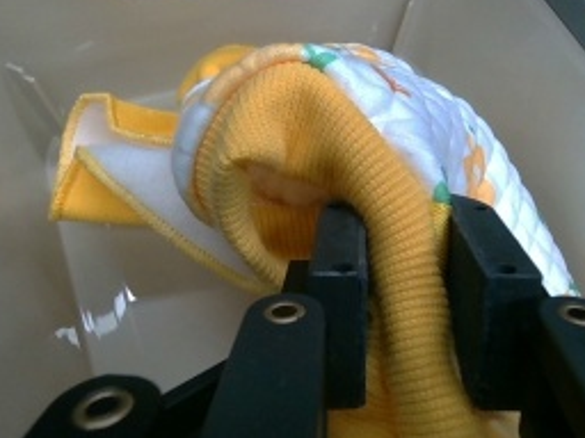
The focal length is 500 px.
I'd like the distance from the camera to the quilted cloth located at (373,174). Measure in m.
About 0.085 metres from the camera.
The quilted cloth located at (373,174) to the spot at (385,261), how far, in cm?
Straight line: 1.5 centimetres.
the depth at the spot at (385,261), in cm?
Around 8.7 centimetres.
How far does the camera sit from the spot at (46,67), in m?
Depth: 0.186 metres.
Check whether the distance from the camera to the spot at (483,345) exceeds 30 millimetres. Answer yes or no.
Yes.
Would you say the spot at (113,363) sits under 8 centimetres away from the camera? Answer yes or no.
No.
